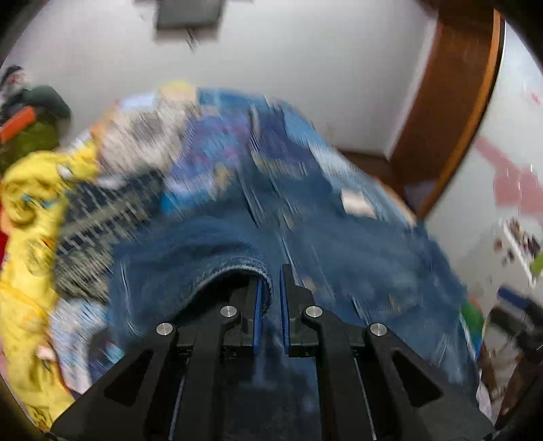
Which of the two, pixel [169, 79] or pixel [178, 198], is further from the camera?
pixel [169, 79]
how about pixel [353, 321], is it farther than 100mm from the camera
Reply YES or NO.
YES
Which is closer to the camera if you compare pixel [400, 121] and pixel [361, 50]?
pixel [361, 50]
